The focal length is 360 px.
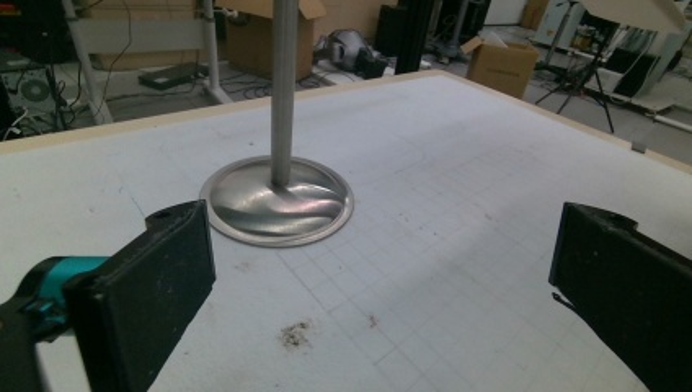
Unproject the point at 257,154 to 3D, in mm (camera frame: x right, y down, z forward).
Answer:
(-105, -49, 419)

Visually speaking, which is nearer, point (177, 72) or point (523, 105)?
point (523, 105)

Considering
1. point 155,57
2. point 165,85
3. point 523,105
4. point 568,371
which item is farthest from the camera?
point 155,57

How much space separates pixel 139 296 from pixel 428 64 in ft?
11.477

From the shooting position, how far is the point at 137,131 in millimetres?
428

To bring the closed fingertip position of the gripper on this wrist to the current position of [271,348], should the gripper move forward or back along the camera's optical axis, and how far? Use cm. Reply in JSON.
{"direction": "forward", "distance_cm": 11.5}

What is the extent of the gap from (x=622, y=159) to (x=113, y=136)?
717mm

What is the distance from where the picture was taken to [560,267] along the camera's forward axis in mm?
87

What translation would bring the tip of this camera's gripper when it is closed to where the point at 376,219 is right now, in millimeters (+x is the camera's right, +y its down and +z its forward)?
(20, 16, 233)

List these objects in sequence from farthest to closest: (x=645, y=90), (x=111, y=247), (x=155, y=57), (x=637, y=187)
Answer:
(x=645, y=90), (x=155, y=57), (x=637, y=187), (x=111, y=247)

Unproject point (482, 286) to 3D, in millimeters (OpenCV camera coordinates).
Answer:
(113, 75, 294)

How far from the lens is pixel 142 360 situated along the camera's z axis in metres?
0.061

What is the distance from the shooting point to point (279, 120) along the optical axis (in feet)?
0.998

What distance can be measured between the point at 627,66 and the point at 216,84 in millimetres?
3337

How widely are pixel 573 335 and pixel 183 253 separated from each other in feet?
0.973

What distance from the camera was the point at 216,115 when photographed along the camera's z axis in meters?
0.489

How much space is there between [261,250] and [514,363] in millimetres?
206

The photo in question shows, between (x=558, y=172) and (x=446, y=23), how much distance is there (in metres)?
3.626

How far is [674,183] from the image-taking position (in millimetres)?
502

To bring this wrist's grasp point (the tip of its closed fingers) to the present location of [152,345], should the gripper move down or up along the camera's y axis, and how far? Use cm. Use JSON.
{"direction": "down", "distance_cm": 2.0}

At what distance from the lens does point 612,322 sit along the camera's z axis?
71 mm

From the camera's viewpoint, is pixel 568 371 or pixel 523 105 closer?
pixel 568 371

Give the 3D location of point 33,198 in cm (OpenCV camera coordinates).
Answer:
(-27.9, 0.2, 31.3)

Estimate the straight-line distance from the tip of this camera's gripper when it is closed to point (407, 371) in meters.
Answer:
0.158

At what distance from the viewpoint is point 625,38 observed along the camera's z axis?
3070 mm

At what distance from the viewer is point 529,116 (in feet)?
2.130

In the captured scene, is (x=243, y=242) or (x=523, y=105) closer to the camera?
(x=243, y=242)
